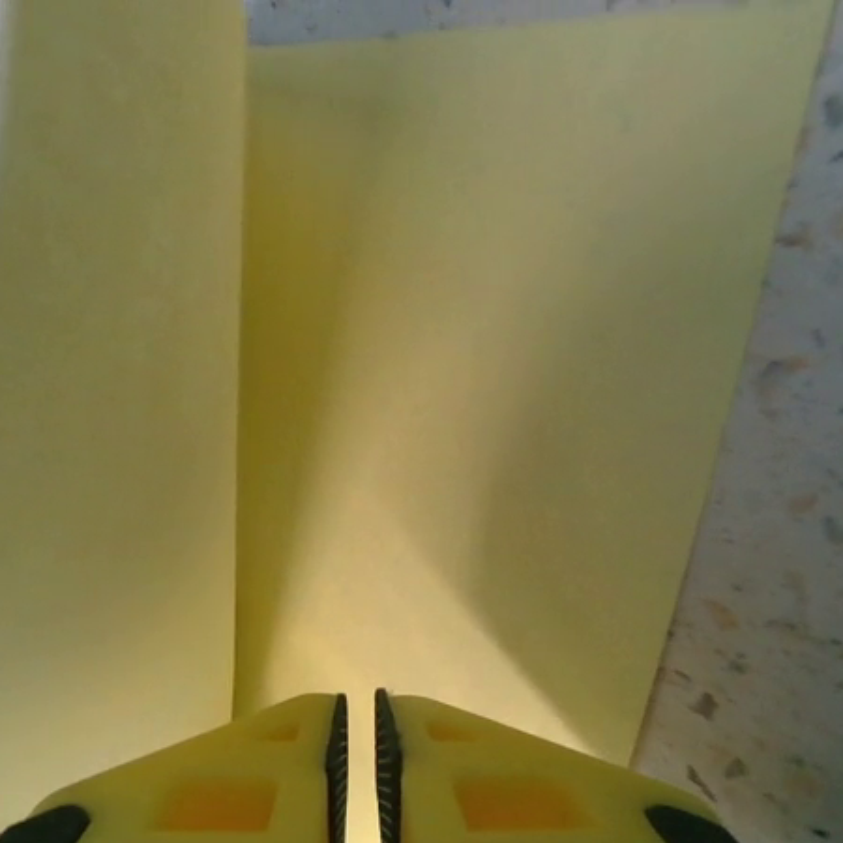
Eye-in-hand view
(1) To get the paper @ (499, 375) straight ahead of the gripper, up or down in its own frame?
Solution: up
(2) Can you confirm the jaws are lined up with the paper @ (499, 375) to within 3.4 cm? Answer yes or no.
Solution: no
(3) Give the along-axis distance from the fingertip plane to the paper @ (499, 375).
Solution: 1.9 cm
